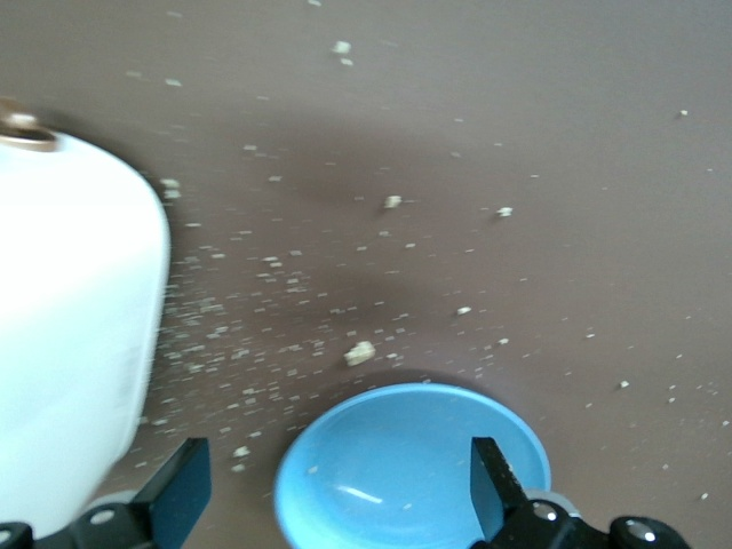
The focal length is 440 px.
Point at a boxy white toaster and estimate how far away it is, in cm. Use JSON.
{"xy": [68, 344], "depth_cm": 17.4}
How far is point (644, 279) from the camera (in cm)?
28.8
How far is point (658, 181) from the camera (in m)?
0.265
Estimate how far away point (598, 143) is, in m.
0.255
